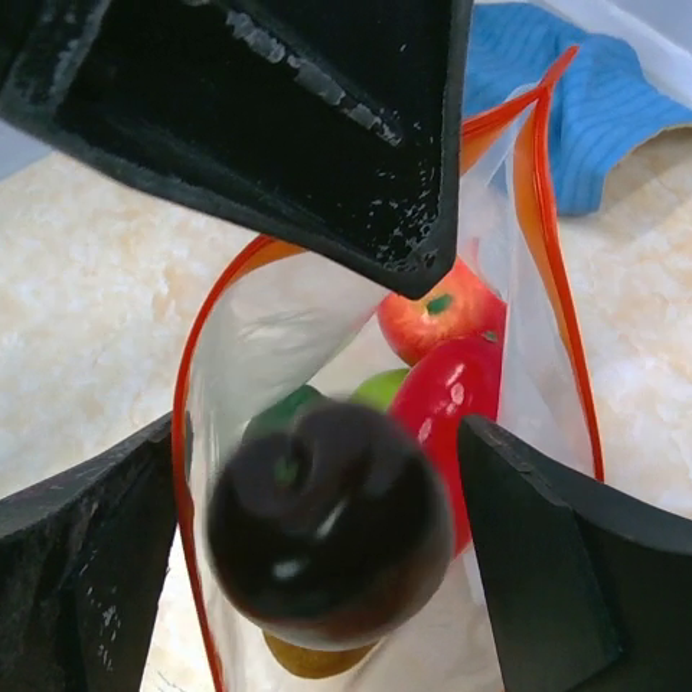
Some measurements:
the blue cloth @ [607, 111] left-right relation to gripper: right
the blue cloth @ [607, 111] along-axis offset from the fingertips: 0.300 metres
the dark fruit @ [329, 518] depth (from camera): 0.131 metres
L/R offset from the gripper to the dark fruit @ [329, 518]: right 0.001 metres
